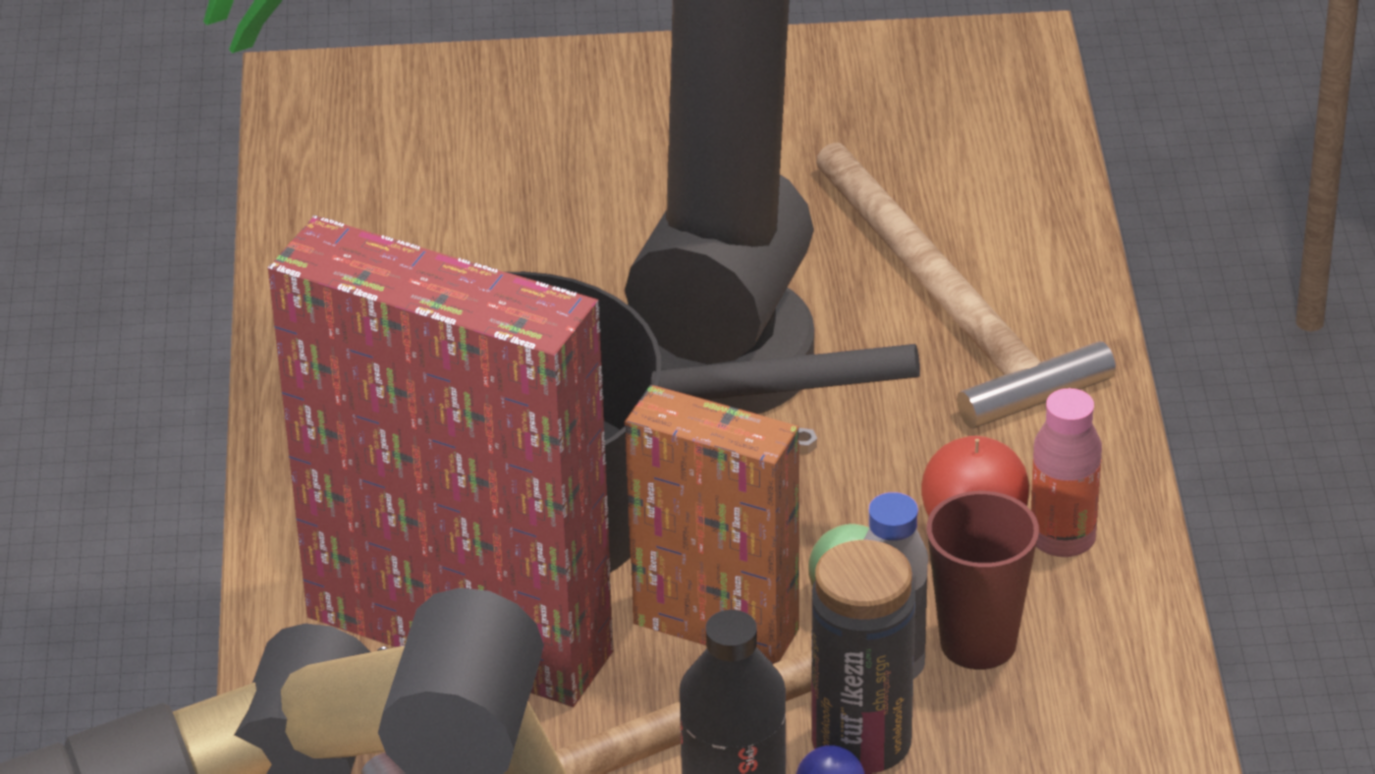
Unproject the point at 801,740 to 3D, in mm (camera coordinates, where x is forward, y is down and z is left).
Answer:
(2522, 220, -71)

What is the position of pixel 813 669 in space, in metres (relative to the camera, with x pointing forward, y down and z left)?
(2.463, 0.172, -0.077)

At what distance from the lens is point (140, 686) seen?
3.641 metres

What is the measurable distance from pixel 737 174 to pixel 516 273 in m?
0.168

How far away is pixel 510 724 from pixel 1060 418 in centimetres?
66.7

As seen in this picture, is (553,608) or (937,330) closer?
(553,608)

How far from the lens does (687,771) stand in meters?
2.415

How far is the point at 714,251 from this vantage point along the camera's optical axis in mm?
2671

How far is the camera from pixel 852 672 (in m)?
2.434

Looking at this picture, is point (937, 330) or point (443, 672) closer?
point (443, 672)

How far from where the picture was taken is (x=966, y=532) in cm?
255.9

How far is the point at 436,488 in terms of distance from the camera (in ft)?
8.126

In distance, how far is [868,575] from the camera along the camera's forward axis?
2.417 metres

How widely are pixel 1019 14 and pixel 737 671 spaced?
0.897 metres

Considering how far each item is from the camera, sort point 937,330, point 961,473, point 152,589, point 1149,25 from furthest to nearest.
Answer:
1. point 1149,25
2. point 152,589
3. point 937,330
4. point 961,473

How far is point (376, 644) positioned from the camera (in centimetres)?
259.4

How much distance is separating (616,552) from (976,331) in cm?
32.6
